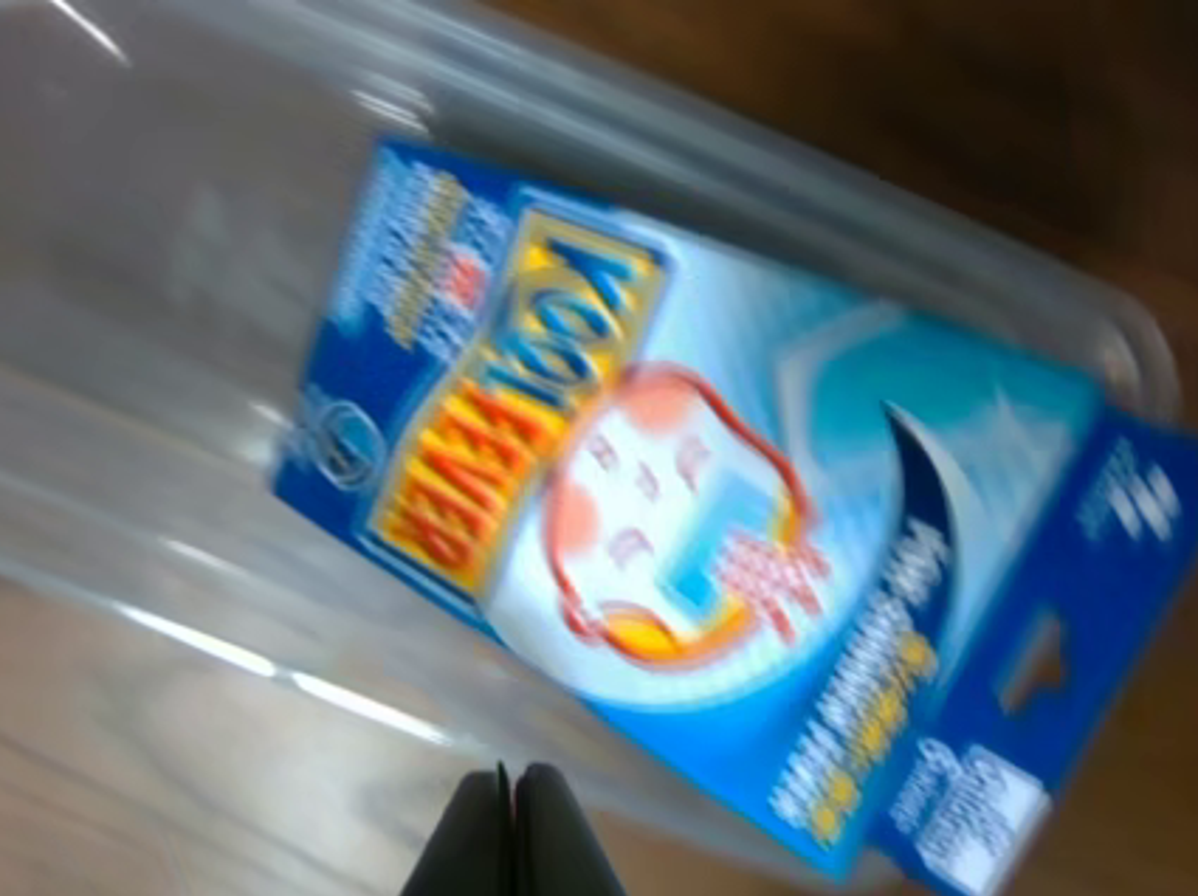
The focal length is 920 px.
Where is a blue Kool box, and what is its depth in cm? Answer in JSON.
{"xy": [754, 494], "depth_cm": 17.9}
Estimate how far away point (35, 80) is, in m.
0.256
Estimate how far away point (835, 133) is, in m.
0.251
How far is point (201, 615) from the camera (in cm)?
29.2
